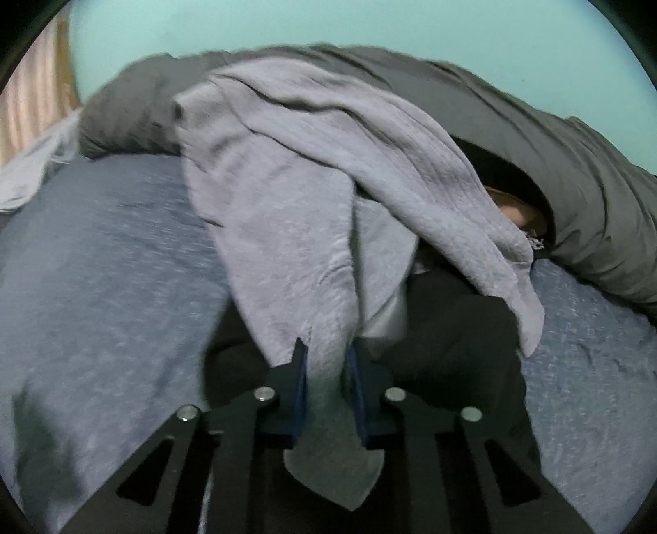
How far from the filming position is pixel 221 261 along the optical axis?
25.3cm

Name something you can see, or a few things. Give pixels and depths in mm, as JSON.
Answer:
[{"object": "crumpled black garment", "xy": [452, 337], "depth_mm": 143}]

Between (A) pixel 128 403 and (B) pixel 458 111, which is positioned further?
(B) pixel 458 111

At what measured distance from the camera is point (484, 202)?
0.200 metres

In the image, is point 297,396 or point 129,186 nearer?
point 297,396

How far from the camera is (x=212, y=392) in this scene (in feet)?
0.526

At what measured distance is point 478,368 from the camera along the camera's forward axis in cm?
12.9

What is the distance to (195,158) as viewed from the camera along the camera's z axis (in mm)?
270

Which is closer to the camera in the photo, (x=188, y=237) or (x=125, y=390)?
(x=125, y=390)

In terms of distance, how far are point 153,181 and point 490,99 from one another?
1.934 ft

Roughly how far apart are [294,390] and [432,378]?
0.291ft

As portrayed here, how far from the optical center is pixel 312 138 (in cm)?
21.7

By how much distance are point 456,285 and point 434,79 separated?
1.192 feet

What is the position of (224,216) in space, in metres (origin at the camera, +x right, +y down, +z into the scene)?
(-0.107, -0.069, 0.239)

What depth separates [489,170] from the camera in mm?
224

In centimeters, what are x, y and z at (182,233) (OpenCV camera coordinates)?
(-18.2, -6.2, 27.3)

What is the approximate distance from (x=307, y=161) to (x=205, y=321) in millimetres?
174

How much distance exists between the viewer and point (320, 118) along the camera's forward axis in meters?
0.229
